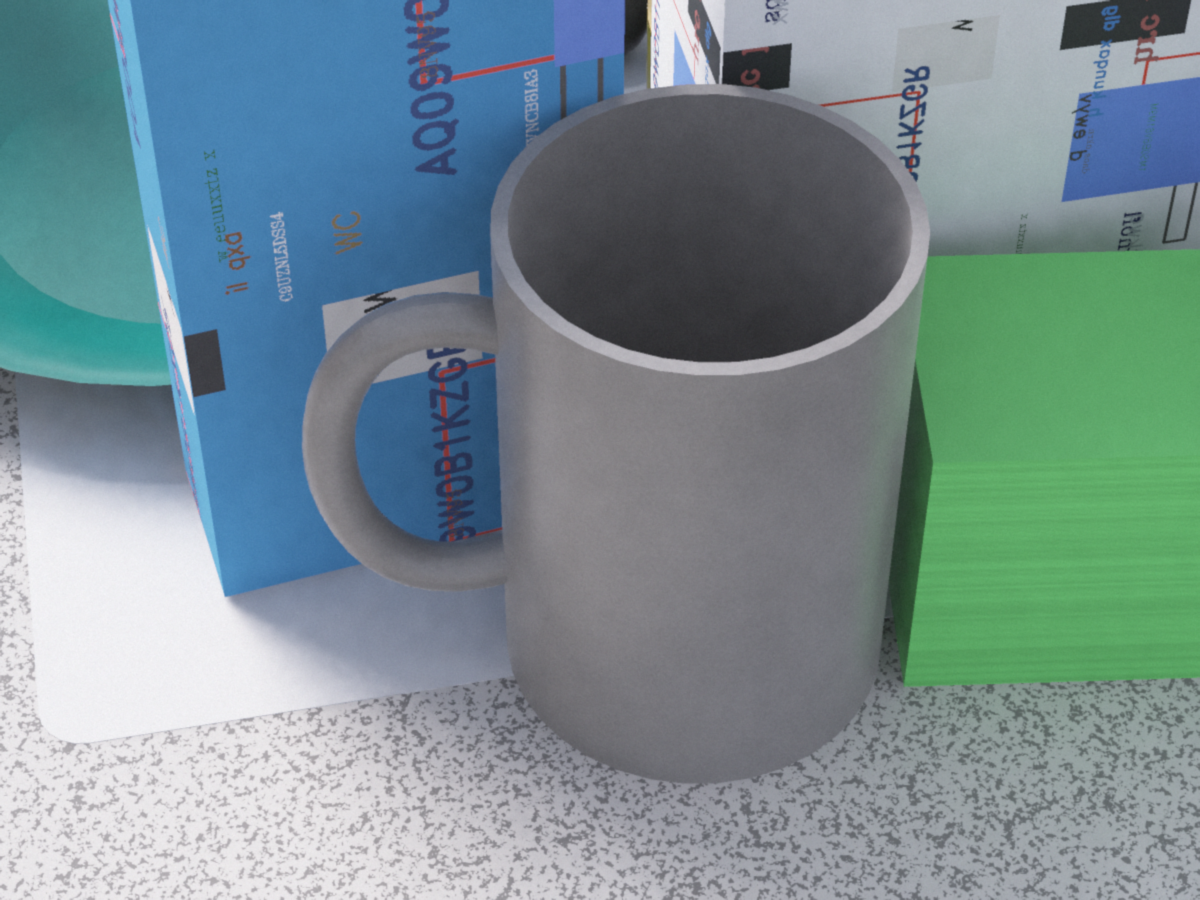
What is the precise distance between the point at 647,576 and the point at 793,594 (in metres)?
0.028

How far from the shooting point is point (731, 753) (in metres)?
0.511

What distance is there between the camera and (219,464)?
521mm

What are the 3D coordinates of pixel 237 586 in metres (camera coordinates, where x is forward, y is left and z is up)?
(0.548, 0.075, -0.028)

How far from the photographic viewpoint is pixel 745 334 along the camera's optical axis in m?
0.529

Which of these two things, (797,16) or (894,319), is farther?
(797,16)

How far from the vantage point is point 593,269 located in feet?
1.672

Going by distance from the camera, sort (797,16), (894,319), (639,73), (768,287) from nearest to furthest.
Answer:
(894,319), (797,16), (768,287), (639,73)

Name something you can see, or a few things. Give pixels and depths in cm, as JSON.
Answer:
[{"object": "mug", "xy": [671, 478], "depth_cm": 45.5}]

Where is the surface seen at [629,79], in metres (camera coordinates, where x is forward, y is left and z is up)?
(0.669, -0.007, 0.094)

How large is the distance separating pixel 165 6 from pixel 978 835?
0.218m

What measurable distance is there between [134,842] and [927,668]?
0.160 m

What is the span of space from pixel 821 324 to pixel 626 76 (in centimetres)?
17.3

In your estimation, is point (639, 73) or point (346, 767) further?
point (639, 73)

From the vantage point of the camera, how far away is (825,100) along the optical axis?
0.500 m

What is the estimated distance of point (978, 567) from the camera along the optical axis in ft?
1.666

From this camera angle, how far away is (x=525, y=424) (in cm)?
47.0

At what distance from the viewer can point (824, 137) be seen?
48.4 cm
